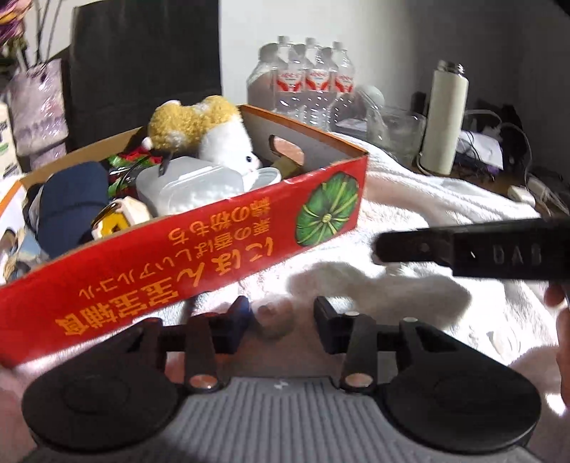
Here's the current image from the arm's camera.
<question>What's the camera's distance to the spot at (385, 59)? Report lengths in m. Digits only.</question>
<answer>0.523</answer>
<question>Distance of the spot at (408, 29) from camera < 1 m? Reply YES or NO.</question>
<answer>YES</answer>
<question>farther from camera: the spot at (155, 157) than the spot at (437, 269)? Reply YES or NO.</question>
<answer>YES</answer>
<question>Tell me if the spot at (177, 163) is farther away than the spot at (434, 333). Reply YES or NO.</question>
<answer>YES</answer>
<question>What distance is there between the spot at (437, 269) and the spot at (385, 59)? Report lengths in m. Digits only.</question>
<answer>0.600</answer>
